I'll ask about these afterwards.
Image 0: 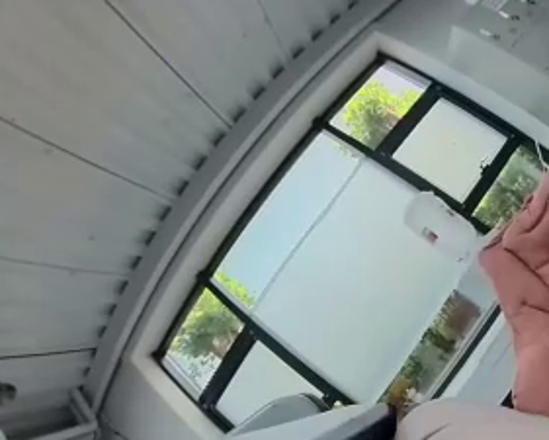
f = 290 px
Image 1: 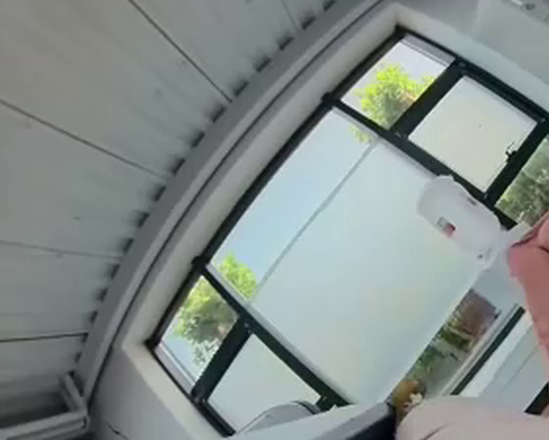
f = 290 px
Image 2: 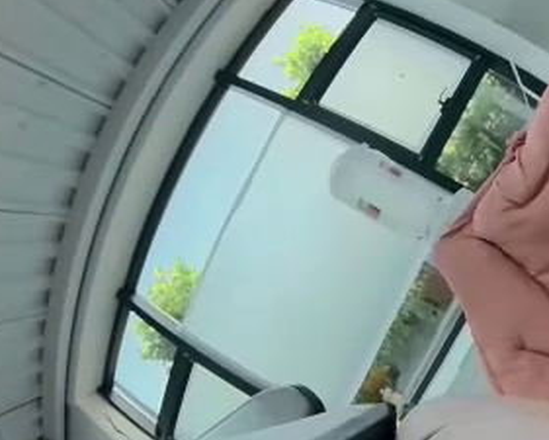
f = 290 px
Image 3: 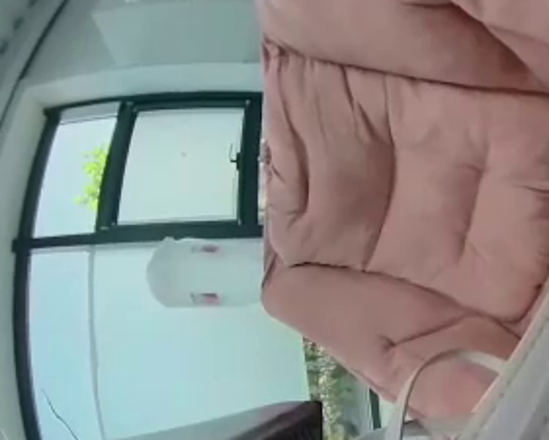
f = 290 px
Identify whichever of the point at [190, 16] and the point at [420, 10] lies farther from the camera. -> The point at [190, 16]
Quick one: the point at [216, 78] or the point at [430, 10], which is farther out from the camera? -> The point at [216, 78]
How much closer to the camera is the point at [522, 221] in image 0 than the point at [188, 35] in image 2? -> 111 cm
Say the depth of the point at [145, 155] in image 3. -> ~201 cm
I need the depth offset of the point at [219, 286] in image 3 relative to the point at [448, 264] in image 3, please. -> ~76 cm
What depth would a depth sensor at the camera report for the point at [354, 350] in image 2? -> ~172 cm
